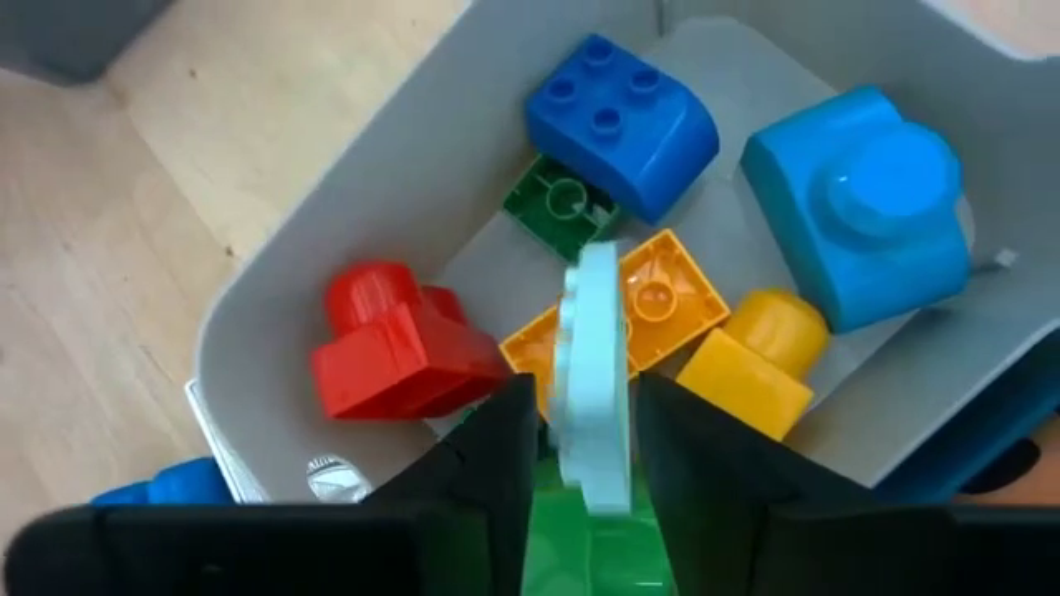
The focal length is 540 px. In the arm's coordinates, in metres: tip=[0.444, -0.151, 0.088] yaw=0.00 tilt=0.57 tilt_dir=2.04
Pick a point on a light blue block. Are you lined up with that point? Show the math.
Light blue block: pixel (592, 358)
Where the gripper would land: (584, 391)
Error right in the picture ≈ 0.005 m
Error up in the picture ≈ 0.006 m
Picture right, in the arm's axes = (cos(yaw), sin(yaw)) = (cos(0.00), sin(0.00)) = (1.000, 0.000)
Picture up, in the arm's axes = (-sin(yaw), cos(yaw)) = (0.000, 1.000)
Move = error right × picture right + error up × picture up = 0.005 × (1.000, 0.000) + 0.006 × (0.000, 1.000) = (0.005, 0.006) m
New position = tip + move = (0.444, -0.151) + (0.005, 0.006) = (0.449, -0.145) m
Distance to move = √(0.005² + 0.006²) = 0.008 m
Lined up (within 0.02 m)? 0.008 < 0.02, so yes
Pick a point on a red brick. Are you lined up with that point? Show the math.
Red brick: pixel (395, 358)
Where the gripper would land: (584, 391)
Error right in the picture ≈ -0.048 m
Error up in the picture ≈ 0.007 m
Picture right, in the arm's axes = (cos(yaw), sin(yaw)) = (cos(0.00), sin(0.00)) = (1.000, 0.000)
Picture up, in the arm's axes = (-sin(yaw), cos(yaw)) = (0.000, 1.000)
Move = error right × picture right + error up × picture up = -0.048 × (1.000, 0.000) + 0.007 × (0.000, 1.000) = (-0.048, 0.007) m
New position = tip + move = (0.444, -0.151) + (-0.048, 0.007) = (0.396, -0.144) m
Distance to move = √((-0.048)² + 0.007²) = 0.049 m
Lined up (within 0.02 m)? 0.049 ≥ 0.02, so no
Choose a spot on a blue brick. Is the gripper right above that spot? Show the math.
Blue brick: pixel (621, 113)
Where the gripper would land: (584, 391)
Error right in the picture ≈ 0.006 m
Error up in the picture ≈ 0.074 m
Picture right, in the arm's axes = (cos(yaw), sin(yaw)) = (cos(0.00), sin(0.00)) = (1.000, 0.000)
Picture up, in the arm's axes = (-sin(yaw), cos(yaw)) = (0.000, 1.000)
Move = error right × picture right + error up × picture up = 0.006 × (1.000, 0.000) + 0.074 × (0.000, 1.000) = (0.006, 0.074) m
New position = tip + move = (0.444, -0.151) + (0.006, 0.074) = (0.450, -0.077) m
Distance to move = √(0.006² + 0.074²) = 0.074 m
Lined up (within 0.02 m)? 0.074 ≥ 0.02, so no
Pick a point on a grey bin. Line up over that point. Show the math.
Grey bin: pixel (292, 290)
Where the gripper would land: (584, 391)
Error right in the picture ≈ -0.079 m
Error up in the picture ≈ 0.025 m
Picture right, in the arm's axes = (cos(yaw), sin(yaw)) = (cos(0.00), sin(0.00)) = (1.000, 0.000)
Picture up, in the arm's axes = (-sin(yaw), cos(yaw)) = (0.000, 1.000)
Move = error right × picture right + error up × picture up = -0.079 × (1.000, 0.000) + 0.025 × (0.000, 1.000) = (-0.079, 0.025) m
New position = tip + move = (0.444, -0.151) + (-0.079, 0.025) = (0.365, -0.126) m
Distance to move = √((-0.079)² + 0.025²) = 0.083 m
Lined up before the move (within 0.02 m)? 0.083 ≥ 0.02, so no
